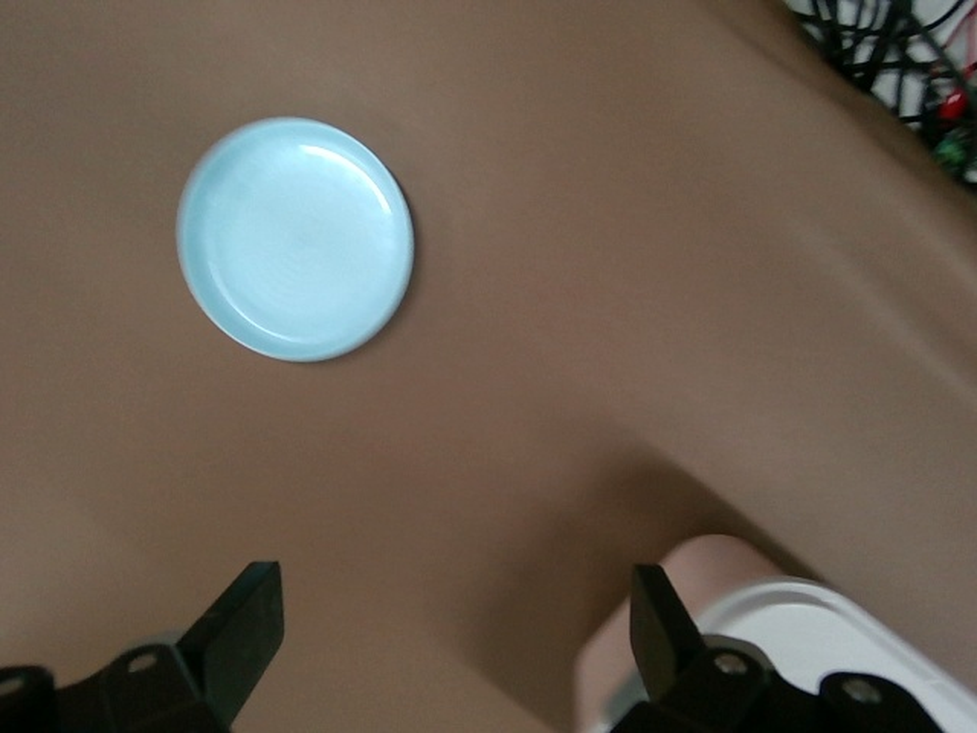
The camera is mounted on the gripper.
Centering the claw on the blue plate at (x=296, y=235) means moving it 5.8 inches to the left and 5.7 inches up.
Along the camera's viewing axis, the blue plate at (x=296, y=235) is 18.7 inches out.
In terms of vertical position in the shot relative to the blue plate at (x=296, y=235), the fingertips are further down.
